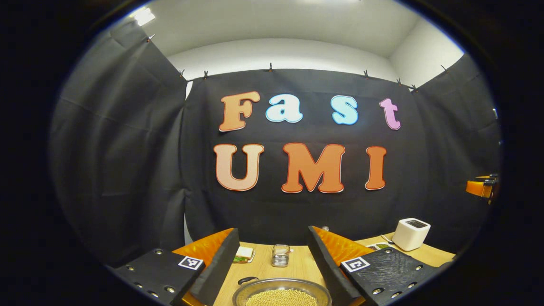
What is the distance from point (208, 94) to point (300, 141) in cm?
73.6

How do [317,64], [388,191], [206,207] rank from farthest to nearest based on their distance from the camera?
[317,64]
[206,207]
[388,191]

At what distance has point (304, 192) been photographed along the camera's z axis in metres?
0.809

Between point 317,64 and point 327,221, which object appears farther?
point 317,64

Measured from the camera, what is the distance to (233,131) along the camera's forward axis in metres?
0.902

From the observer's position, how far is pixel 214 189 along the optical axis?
0.877 m

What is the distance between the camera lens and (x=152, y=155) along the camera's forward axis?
26.46 inches

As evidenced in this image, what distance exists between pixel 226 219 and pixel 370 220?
2.998ft

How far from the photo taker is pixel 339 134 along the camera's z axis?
81.3 cm

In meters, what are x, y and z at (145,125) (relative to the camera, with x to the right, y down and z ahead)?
(-0.722, -0.178, 0.627)

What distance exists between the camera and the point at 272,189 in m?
0.836

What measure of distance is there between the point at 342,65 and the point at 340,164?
998 millimetres

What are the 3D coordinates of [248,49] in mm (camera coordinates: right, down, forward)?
(-217, -1069, 1064)

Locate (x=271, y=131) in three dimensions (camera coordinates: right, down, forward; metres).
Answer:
(-0.003, -0.145, 0.877)

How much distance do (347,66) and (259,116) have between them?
987 millimetres

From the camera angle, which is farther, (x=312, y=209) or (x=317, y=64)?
(x=317, y=64)

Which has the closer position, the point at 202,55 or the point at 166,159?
the point at 166,159

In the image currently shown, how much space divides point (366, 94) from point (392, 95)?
243mm

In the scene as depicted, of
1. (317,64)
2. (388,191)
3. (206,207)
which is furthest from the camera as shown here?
(317,64)

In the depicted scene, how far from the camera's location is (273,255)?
0.539m

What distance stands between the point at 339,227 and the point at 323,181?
33.8 centimetres

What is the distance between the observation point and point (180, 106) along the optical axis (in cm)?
91.6

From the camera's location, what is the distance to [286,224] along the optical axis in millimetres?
802
